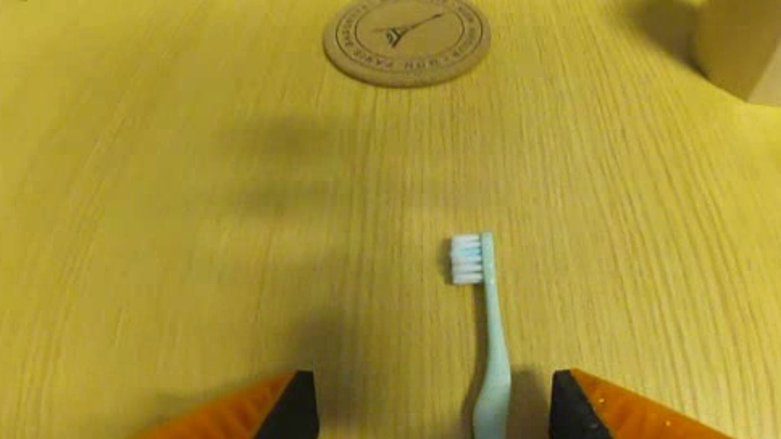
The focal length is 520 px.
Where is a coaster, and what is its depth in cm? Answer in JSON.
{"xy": [409, 39], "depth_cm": 28.0}
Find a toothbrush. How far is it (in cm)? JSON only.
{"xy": [473, 257], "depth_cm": 19.1}
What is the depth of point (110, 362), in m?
0.16
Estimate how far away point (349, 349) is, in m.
0.17
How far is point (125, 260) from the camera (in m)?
0.19
